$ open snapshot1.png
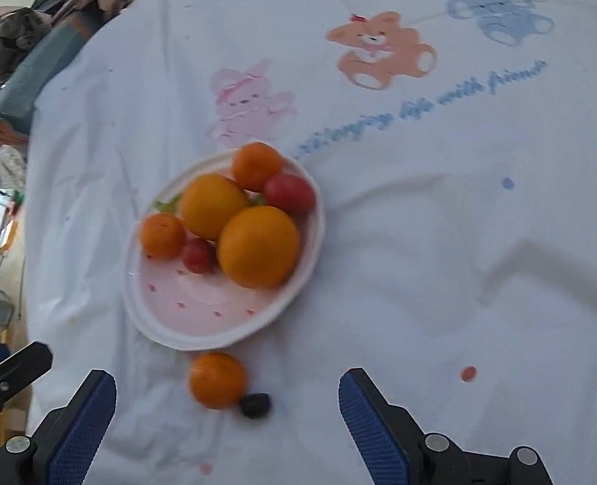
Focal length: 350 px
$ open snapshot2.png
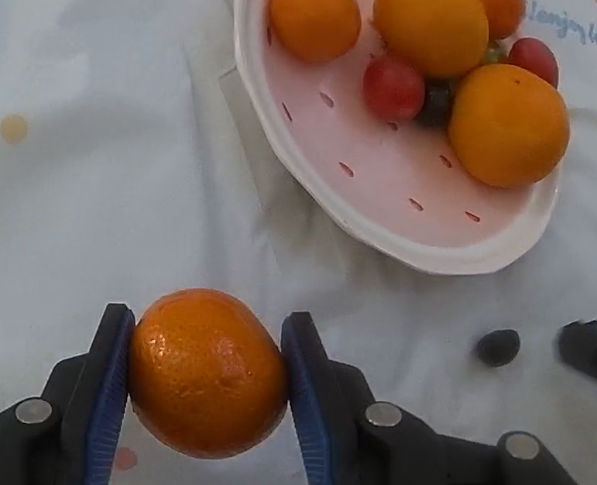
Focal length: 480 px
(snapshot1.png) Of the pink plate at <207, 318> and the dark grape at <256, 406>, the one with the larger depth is the pink plate.
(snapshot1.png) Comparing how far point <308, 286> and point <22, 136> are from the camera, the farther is point <22, 136>.
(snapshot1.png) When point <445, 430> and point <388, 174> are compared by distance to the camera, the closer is point <445, 430>.
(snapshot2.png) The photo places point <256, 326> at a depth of 11.1 cm.
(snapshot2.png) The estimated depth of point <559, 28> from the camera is 28.1 cm.
